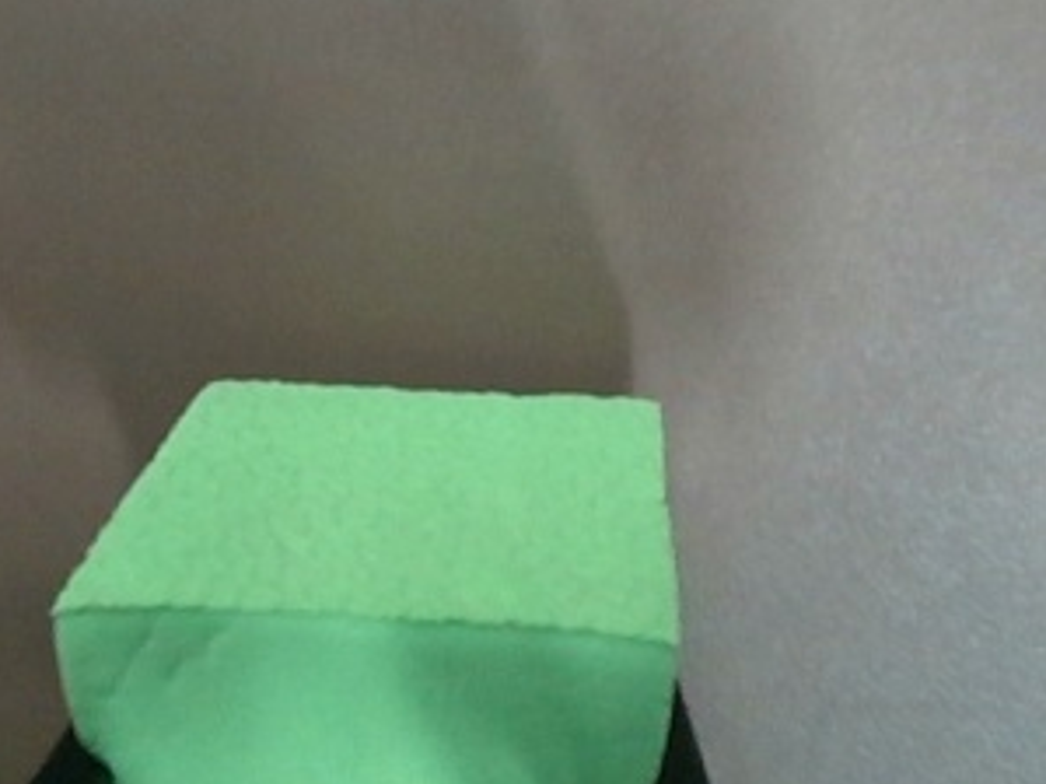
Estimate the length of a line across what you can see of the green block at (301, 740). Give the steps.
True size: about 5.6 cm
Edge pixels: (85, 740), (662, 740)
Size in the image = 662 - 85 = 577 px
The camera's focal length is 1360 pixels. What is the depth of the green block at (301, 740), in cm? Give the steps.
Distance = focal length * true size / size in the image = 1360 * 5.6 / 577 = 13.2 cm
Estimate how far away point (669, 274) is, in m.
0.18
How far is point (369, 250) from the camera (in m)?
0.19
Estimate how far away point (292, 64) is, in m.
0.18
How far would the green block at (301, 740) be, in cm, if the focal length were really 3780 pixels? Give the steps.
Distance = focal length * true size / size in the image = 3780 * 5.6 / 577 = 36.7 cm
